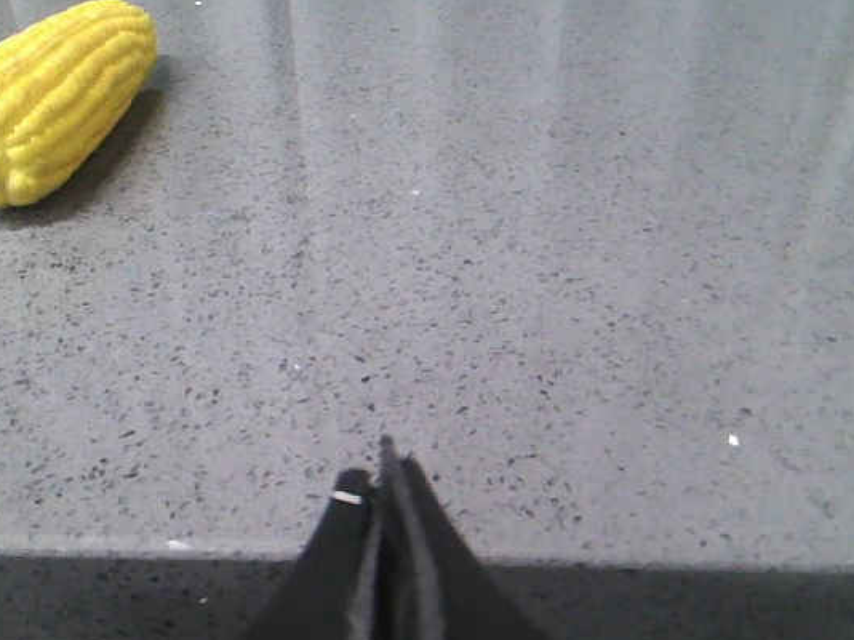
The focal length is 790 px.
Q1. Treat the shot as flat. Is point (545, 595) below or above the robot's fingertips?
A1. below

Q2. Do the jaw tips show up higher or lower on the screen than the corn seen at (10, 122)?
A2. lower

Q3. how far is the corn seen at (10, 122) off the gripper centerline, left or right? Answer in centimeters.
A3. left: 12.5 centimeters

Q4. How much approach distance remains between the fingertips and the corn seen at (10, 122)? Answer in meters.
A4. 0.173 meters

